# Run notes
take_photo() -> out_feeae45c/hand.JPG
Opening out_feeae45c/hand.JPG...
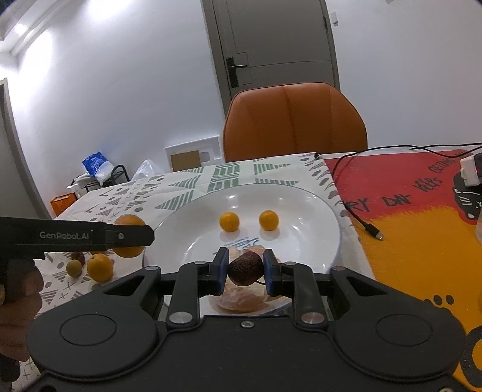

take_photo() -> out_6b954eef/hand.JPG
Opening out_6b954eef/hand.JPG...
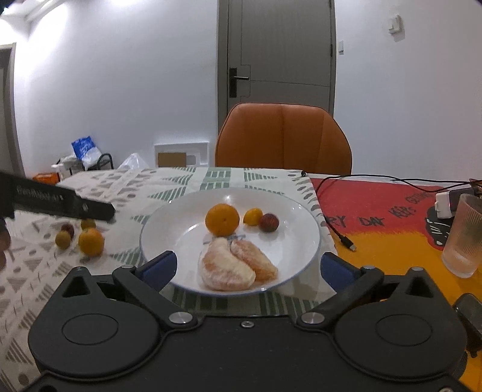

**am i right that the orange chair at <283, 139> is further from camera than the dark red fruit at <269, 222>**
Yes.

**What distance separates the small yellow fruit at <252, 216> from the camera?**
Approximately 0.302 m.

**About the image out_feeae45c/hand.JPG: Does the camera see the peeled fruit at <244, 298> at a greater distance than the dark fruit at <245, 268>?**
Yes.

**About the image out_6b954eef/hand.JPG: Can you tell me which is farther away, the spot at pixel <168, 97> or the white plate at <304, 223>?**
The spot at pixel <168, 97>.

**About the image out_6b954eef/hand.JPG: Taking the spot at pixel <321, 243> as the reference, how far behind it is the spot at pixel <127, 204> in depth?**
Approximately 0.111 m.

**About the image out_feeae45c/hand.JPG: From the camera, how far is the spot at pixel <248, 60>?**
Approximately 1.395 m.

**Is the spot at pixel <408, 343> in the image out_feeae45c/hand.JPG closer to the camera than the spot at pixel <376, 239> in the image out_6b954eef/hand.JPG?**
Yes.

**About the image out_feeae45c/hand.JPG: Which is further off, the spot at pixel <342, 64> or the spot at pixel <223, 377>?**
The spot at pixel <342, 64>.

